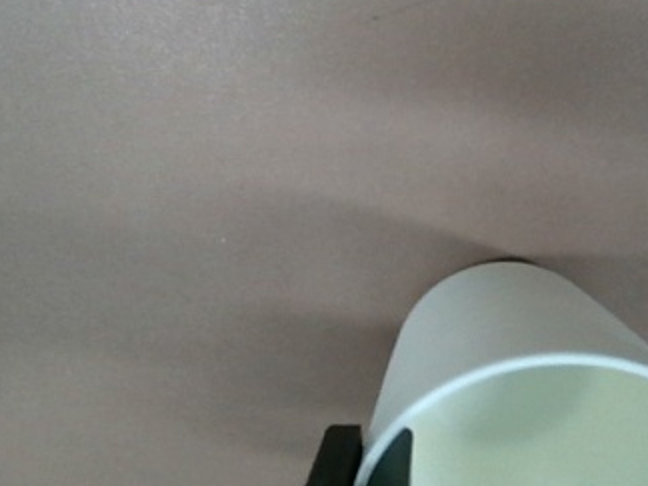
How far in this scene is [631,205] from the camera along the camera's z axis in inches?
7.62

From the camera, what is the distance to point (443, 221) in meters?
0.202

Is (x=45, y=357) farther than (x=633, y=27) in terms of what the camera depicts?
Yes

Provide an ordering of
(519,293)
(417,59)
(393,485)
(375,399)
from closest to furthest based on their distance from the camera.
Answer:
(393,485) → (519,293) → (417,59) → (375,399)

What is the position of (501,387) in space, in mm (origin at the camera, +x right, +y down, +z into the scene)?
(49, 40, 213)

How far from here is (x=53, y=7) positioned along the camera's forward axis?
20.2cm

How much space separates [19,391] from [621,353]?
0.176 m

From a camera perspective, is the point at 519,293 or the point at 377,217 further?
the point at 377,217

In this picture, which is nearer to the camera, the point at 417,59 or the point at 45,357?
the point at 417,59

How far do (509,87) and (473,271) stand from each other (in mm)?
48

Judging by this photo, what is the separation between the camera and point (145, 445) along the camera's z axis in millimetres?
234

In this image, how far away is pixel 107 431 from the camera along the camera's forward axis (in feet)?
0.770

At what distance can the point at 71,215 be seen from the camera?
21.7 centimetres

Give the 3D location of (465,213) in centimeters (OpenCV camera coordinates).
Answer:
(3.7, -0.8, 20.1)

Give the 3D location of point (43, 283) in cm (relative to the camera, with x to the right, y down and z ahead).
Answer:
(-7.7, 1.1, 22.4)

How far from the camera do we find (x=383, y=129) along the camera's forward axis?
0.198 meters

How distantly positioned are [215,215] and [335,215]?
0.105 feet

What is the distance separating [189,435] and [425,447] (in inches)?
2.71

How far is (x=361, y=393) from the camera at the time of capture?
8.65 inches

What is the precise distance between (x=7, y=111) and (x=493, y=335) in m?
0.143

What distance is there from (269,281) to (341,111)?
0.166 ft

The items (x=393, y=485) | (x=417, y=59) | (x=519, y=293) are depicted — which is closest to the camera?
(x=393, y=485)

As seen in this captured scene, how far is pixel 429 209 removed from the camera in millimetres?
202
